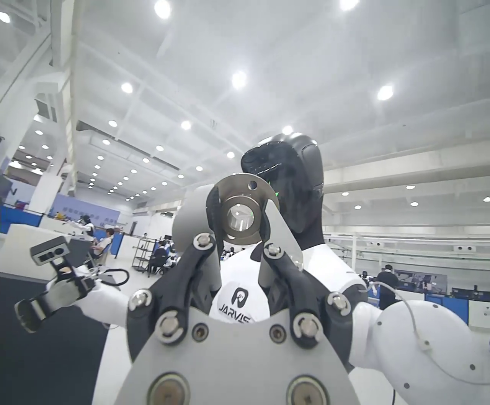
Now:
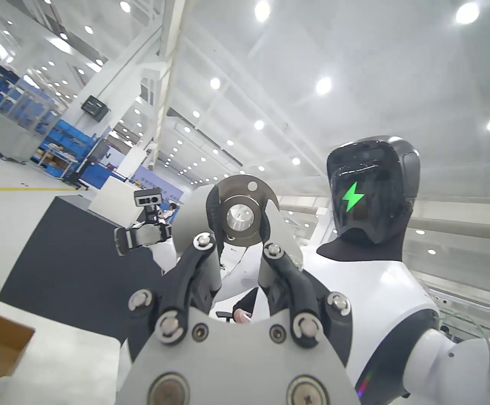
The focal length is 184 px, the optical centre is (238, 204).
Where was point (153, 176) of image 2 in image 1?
[77, 202]
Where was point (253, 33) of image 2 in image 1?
[158, 32]
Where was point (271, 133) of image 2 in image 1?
[200, 131]
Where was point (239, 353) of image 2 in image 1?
on the gripper
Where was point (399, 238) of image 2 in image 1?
[318, 222]
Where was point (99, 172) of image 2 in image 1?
[7, 215]
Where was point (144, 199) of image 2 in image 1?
[45, 254]
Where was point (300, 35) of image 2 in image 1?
[206, 31]
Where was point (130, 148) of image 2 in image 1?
[40, 176]
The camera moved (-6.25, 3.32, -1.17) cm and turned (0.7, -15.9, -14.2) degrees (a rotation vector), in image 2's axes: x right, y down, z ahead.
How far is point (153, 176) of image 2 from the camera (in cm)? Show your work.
Same point in image 1: (77, 202)
Lens distortion: too large to triangulate
Depth by eye ≈ 750.4 cm
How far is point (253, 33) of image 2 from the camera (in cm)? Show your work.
Same point in image 1: (158, 32)
Lens distortion: too large to triangulate
Depth by eye ≈ 379.3 cm
